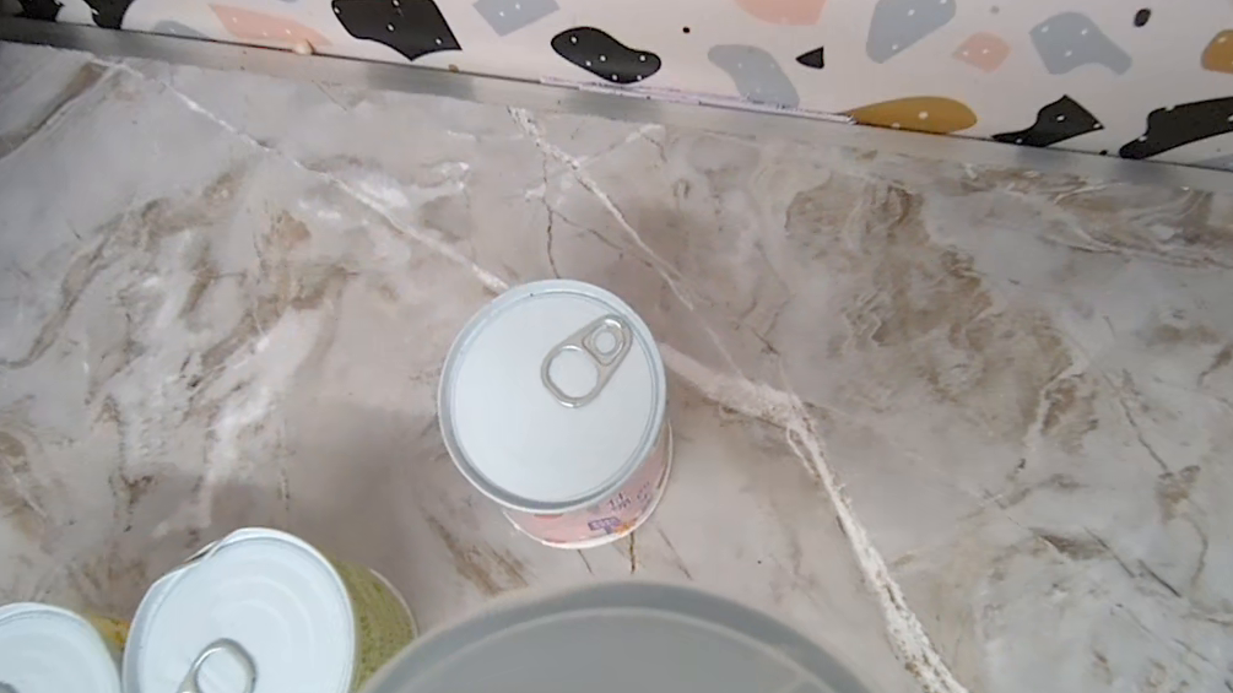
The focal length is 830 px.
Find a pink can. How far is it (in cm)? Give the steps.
Pixel: (555, 366)
Opposite edges: (440, 420), (666, 408)
Size in the image = √((666 - 440)² + (420 - 408)²) = 226 px
Actual size ≈ 7.4 cm
Distance from the camera = focal length · actual size / size in the image = 830 · 7.4 / 226 = 27.2 cm
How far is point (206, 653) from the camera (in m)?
0.259
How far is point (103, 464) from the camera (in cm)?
34.6
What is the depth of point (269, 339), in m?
0.353
